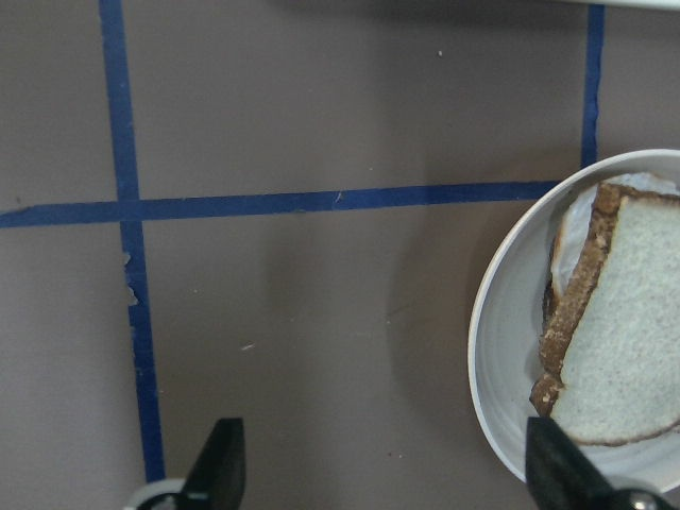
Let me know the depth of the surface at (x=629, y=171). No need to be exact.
25cm.
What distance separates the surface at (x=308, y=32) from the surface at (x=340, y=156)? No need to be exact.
6cm.
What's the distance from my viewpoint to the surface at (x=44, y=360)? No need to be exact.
24cm.
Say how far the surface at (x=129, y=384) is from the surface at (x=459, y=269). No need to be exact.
18cm.
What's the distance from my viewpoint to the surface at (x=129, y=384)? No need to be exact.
25cm.
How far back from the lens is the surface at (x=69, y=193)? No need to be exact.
23cm.
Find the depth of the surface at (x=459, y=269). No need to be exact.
27cm.
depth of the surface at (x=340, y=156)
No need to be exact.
24cm.
